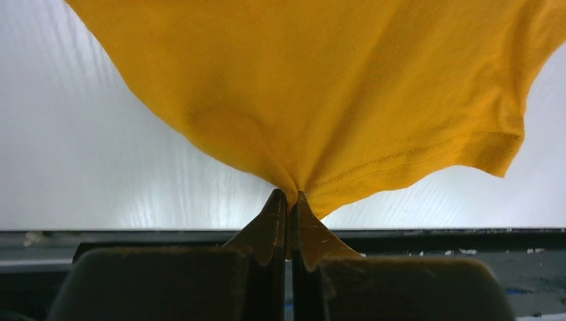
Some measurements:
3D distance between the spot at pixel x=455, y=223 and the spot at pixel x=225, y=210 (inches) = 6.2
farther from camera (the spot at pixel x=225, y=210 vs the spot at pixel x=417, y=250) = spot at pixel x=417, y=250
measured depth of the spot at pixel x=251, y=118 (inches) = 5.0
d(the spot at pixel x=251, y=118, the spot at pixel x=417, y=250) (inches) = 6.3
